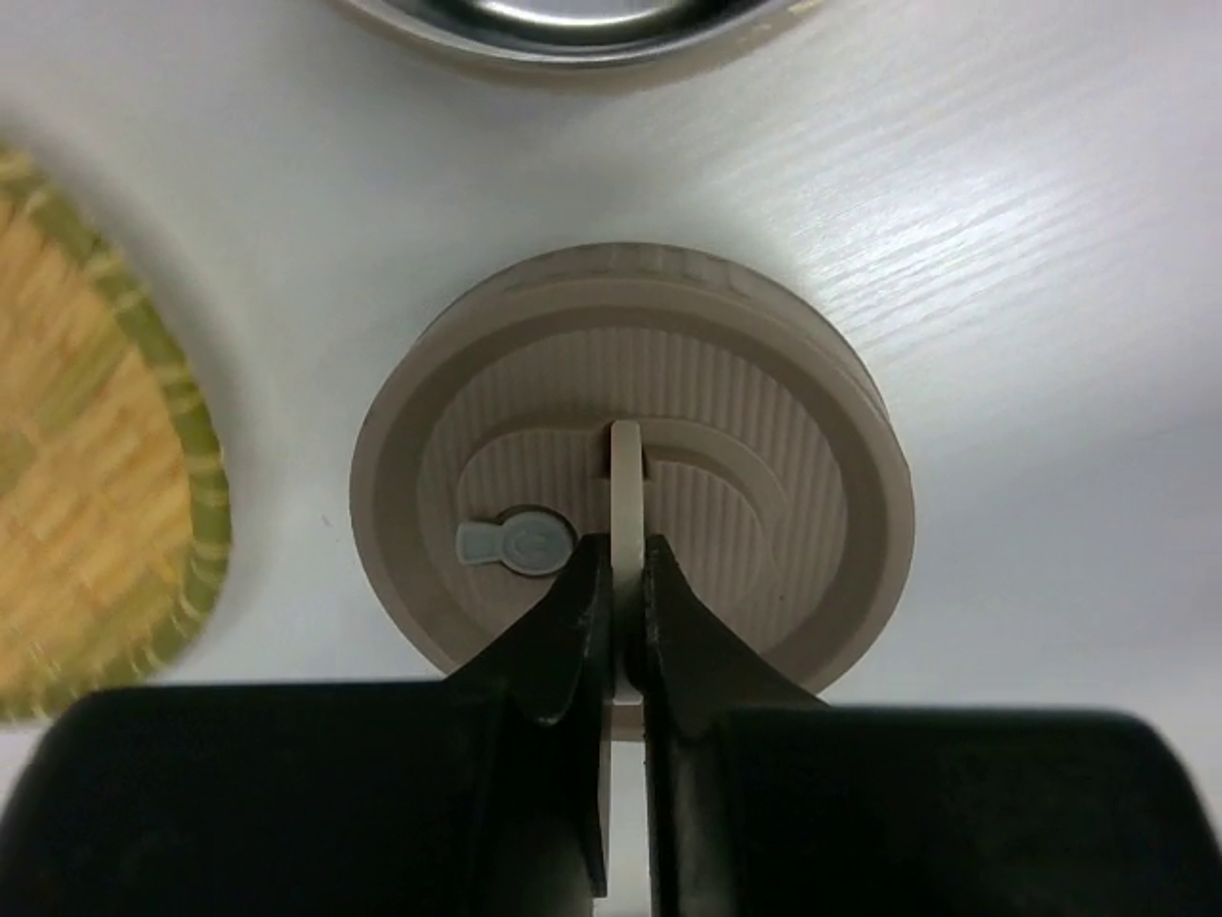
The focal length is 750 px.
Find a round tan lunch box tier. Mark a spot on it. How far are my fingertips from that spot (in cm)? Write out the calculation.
Where the fingertips would meet: at (625, 556), depth ~ 14.9 cm
Round tan lunch box tier: at (778, 491), depth ~ 14.0 cm
Ahead = object depth - fingertip depth = 14.0 - 14.9 = -0.9 cm
Right of the fingertips ~ 2.9 cm
Down from the fingertips ~ -1.3 cm
Distance = sqrt(ahead**2 + right**2 + down**2) = sqrt((-0.9)**2 + 2.9**2 + (-1.3)**2) = 3.3 cm
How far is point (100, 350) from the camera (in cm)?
15.6
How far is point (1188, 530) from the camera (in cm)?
20.1
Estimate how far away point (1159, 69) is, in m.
0.15
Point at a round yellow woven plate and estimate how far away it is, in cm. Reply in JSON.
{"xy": [111, 472], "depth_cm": 17.2}
